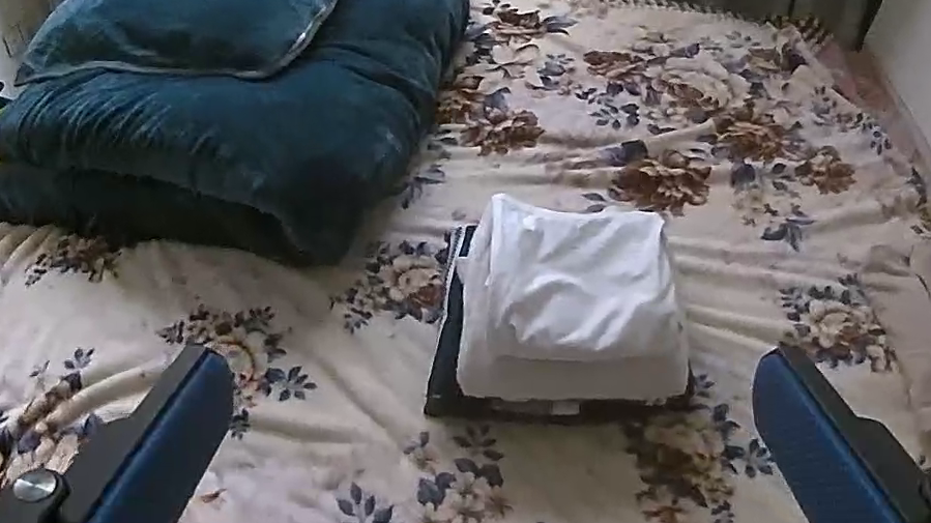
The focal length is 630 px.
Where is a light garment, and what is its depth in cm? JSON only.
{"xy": [568, 300], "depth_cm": 63.9}
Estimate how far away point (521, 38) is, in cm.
128.2
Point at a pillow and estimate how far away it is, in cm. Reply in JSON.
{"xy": [187, 10], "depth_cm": 93.6}
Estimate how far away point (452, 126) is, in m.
1.082
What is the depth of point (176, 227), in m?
0.859
